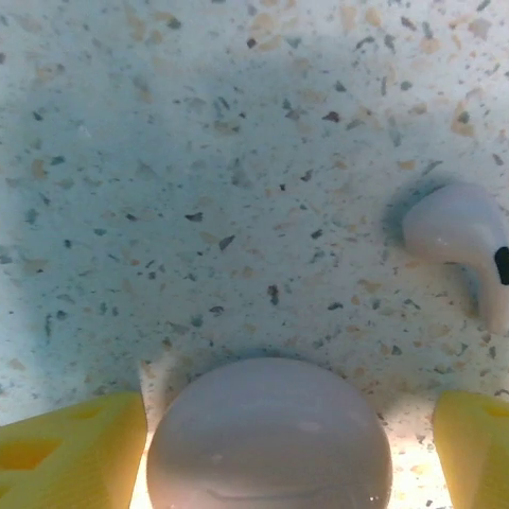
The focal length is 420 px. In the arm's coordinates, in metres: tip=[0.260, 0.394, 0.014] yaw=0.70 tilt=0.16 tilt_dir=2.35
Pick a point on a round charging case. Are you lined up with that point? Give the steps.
Round charging case: pixel (268, 435)
Going straight down, the gripper lands at: (288, 412)
Error right in the image ≈ -0.004 m
Error up in the image ≈ 0.008 m (as if seen from straight overhead; perspective puts the point's pixel below the landing spot)
Image right, in the arm's axes = (cos(yaw), sin(yaw)) = (cos(0.70), sin(0.70)) = (0.765, 0.644)
Image up, in the arm's axes = (-sin(yaw), cos(yaw)) = (-0.644, 0.765)
Move = error right × image right + error up × image up = -0.004 × (0.765, 0.644) + 0.008 × (-0.644, 0.765) = (-0.008, 0.004) m
Goal = tip + move = (0.260, 0.394) + (-0.008, 0.004) = (0.252, 0.398) m
Length of the move = √((-0.008)² + 0.004²) = 0.009 m
Lined up (within 0.02 m)? 0.009 < 0.02, so yes
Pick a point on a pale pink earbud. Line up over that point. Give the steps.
Pale pink earbud: pixel (461, 260)
Going straight down, the gripper lands at: (288, 412)
Error right in the image ≈ 0.030 m
Error up in the image ≈ 0.039 m
Image right, in the arm's axes = (cos(yaw), sin(yaw)) = (cos(0.70), sin(0.70)) = (0.765, 0.644)
Image up, in the arm's axes = (-sin(yaw), cos(yaw)) = (-0.644, 0.765)
Move = error right × image right + error up × image up = 0.030 × (0.765, 0.644) + 0.039 × (-0.644, 0.765) = (-0.002, 0.049) m
Goal = tip + move = (0.260, 0.394) + (-0.002, 0.049) = (0.258, 0.443) m
Length of the move = √((-0.002)² + 0.049²) = 0.049 m
Lined up before the move (within 0.02 m)? 0.049 ≥ 0.02, so no
